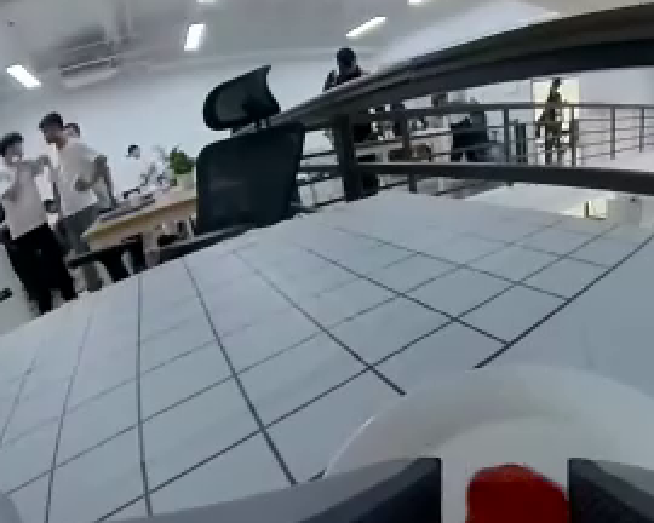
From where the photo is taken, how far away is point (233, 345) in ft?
1.006

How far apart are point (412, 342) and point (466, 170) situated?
1.910ft

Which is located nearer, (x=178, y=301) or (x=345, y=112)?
(x=178, y=301)

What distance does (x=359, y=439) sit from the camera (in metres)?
0.158

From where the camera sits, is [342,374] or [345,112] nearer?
[342,374]

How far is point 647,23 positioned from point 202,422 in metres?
0.573

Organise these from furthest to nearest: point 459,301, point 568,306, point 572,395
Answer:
1. point 459,301
2. point 568,306
3. point 572,395

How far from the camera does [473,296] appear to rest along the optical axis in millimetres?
261

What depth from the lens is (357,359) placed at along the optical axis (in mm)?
236

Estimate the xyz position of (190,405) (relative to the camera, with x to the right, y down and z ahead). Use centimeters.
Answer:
(-9.2, 8.9, 24.5)

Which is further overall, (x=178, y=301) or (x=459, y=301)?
(x=178, y=301)

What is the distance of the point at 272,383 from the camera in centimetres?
24.0

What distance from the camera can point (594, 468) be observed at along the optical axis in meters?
0.070

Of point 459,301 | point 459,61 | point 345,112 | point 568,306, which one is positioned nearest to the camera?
point 568,306

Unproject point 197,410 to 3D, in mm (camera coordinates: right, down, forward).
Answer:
(-86, 90, 238)

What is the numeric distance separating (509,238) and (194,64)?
23.789ft

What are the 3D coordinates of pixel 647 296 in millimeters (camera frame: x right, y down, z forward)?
(214, 25, 182)

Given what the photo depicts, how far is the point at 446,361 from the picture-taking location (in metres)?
0.202

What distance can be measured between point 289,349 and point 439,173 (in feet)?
2.104

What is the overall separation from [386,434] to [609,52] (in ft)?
1.668

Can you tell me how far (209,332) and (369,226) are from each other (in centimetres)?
27.3

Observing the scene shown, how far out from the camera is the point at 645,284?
7.67 inches

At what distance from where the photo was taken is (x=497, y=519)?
3.36 inches
